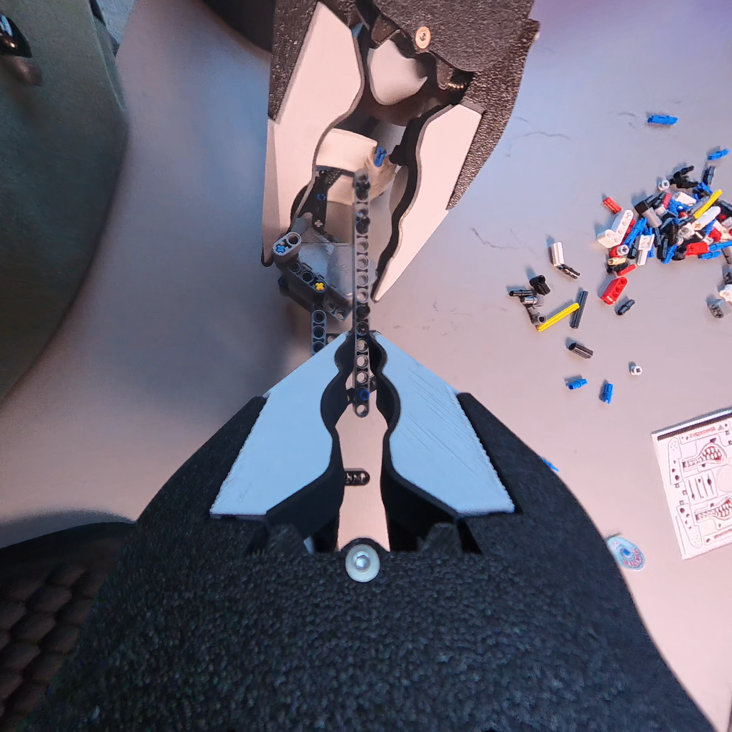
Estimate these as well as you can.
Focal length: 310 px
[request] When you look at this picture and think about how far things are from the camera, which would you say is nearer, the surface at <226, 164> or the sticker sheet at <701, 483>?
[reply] surface at <226, 164>
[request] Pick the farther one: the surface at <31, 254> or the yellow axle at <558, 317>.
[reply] yellow axle at <558, 317>
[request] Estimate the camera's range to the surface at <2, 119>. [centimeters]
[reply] 13.4
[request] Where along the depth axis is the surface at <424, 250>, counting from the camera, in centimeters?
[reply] 22.7
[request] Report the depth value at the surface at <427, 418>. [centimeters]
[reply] 8.7
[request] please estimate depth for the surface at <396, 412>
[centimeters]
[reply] 9.2
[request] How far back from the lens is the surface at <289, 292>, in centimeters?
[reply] 17.9
